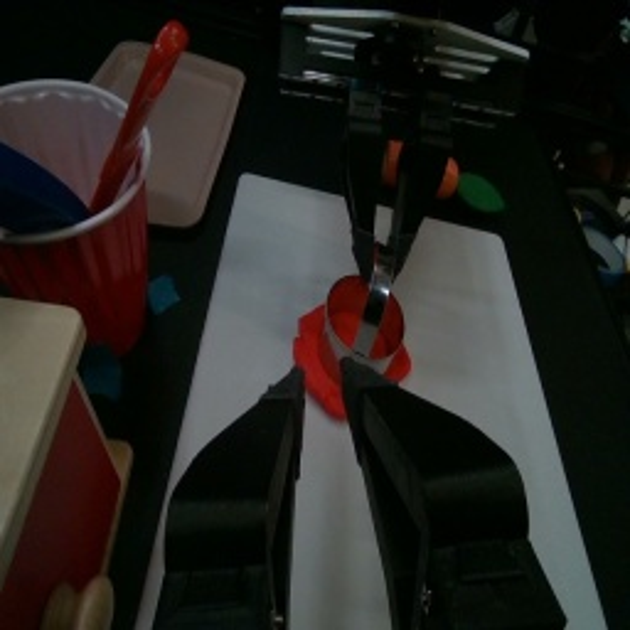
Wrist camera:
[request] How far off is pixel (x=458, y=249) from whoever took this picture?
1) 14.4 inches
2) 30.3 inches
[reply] 1)
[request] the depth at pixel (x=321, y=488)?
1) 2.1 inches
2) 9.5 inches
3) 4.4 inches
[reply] 2)
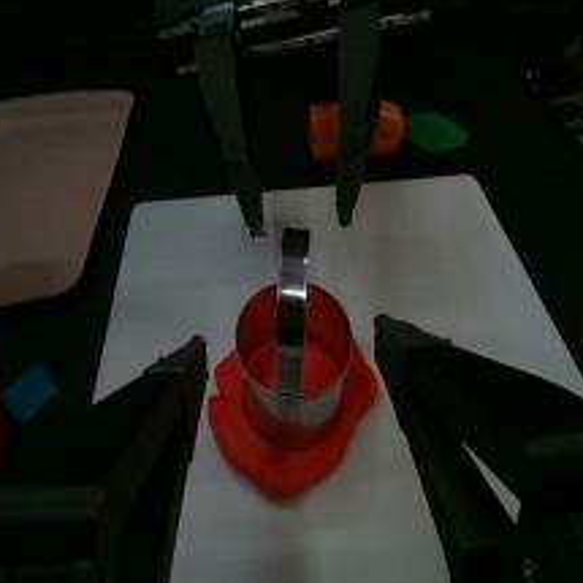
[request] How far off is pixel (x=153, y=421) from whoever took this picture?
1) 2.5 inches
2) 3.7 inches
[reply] 2)
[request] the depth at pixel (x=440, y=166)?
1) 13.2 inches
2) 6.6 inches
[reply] 1)
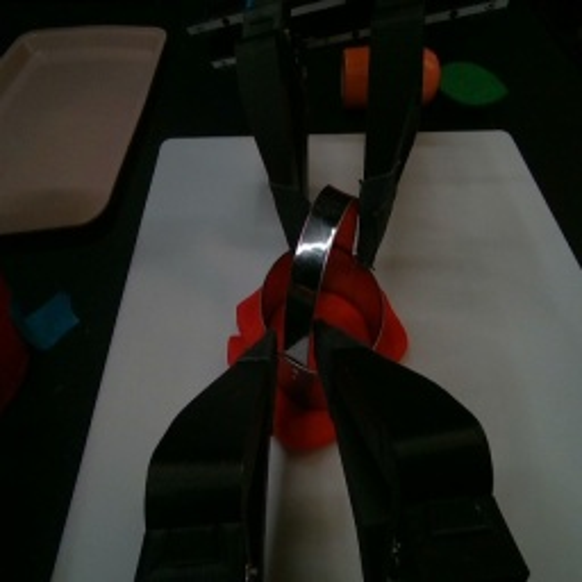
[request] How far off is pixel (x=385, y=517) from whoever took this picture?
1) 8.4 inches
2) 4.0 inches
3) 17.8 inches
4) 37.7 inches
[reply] 2)
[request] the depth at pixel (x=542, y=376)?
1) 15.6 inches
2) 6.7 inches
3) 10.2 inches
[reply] 2)
